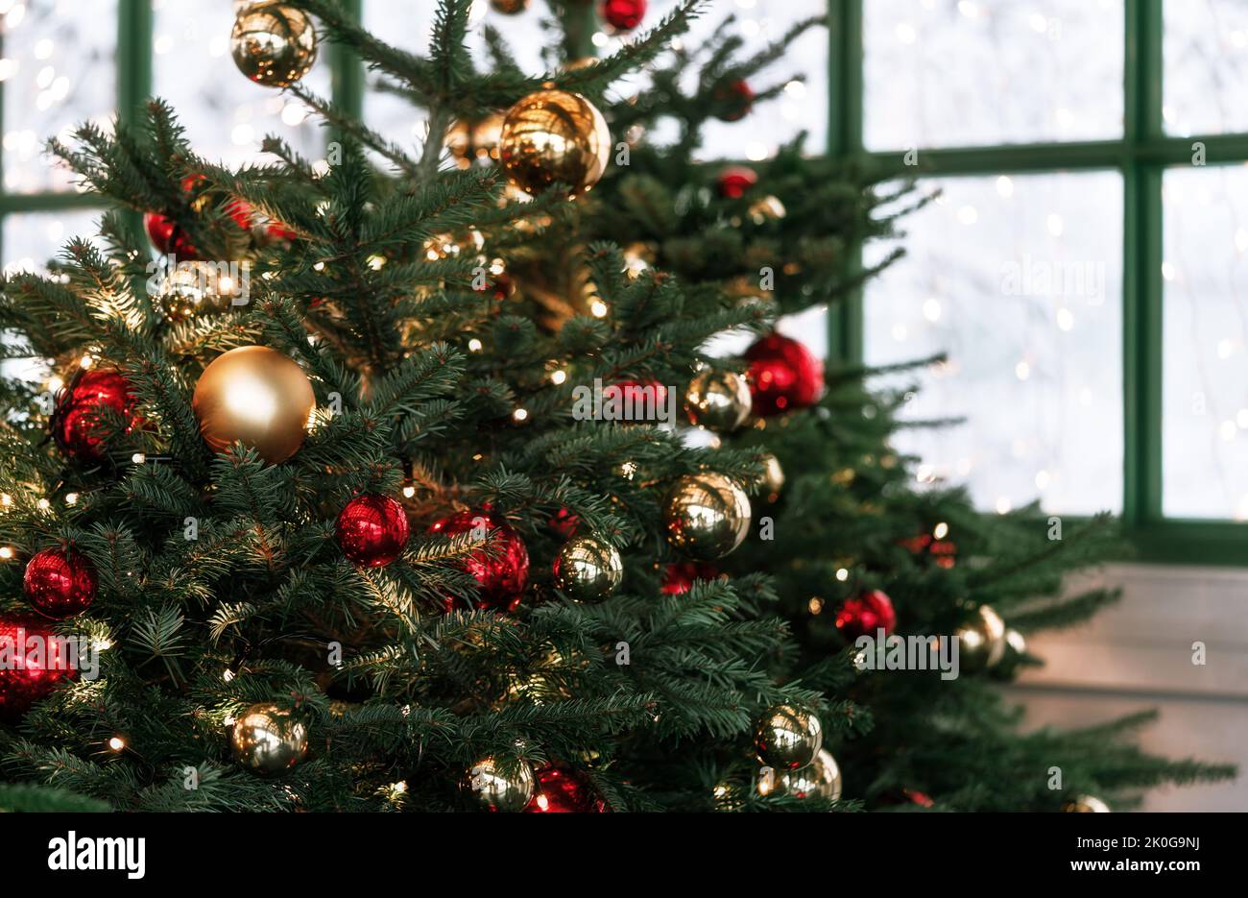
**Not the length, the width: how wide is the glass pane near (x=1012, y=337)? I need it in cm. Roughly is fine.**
approximately 33 cm

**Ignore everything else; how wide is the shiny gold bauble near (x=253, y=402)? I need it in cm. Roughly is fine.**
approximately 8 cm

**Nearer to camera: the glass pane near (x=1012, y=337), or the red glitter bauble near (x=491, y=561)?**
the red glitter bauble

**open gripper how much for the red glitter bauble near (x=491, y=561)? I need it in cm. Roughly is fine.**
approximately 8 cm

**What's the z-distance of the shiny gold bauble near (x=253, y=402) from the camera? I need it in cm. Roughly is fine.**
approximately 111 cm

